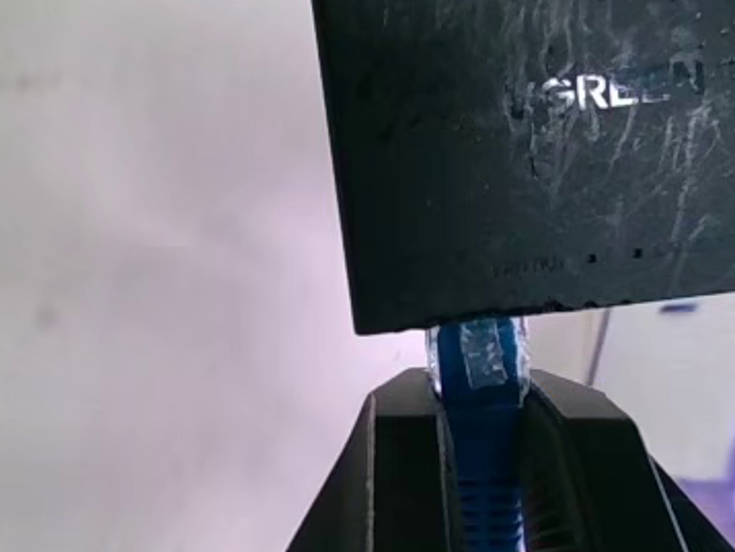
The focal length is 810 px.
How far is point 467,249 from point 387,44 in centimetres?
2.0

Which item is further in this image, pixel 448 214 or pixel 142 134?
pixel 142 134

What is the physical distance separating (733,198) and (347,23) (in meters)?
0.039

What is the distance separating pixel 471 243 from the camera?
7.8 centimetres

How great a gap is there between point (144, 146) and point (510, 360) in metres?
0.104

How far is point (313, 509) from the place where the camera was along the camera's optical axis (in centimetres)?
7.0

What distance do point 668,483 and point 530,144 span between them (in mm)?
35

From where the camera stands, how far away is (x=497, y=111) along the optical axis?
0.250ft

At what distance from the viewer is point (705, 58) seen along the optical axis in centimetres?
7.5

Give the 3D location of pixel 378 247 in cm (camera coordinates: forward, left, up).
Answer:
(7.8, -0.1, 0.3)

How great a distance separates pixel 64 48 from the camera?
14.9cm

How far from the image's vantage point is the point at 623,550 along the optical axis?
64 mm

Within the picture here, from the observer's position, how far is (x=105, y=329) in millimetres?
151

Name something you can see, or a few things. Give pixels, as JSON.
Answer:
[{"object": "blue Ethernet cable", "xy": [483, 448]}]

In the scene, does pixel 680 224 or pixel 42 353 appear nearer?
pixel 680 224

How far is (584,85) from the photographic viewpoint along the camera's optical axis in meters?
0.076

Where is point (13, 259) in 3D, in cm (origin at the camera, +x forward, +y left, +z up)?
(13.6, 6.0, 0.3)
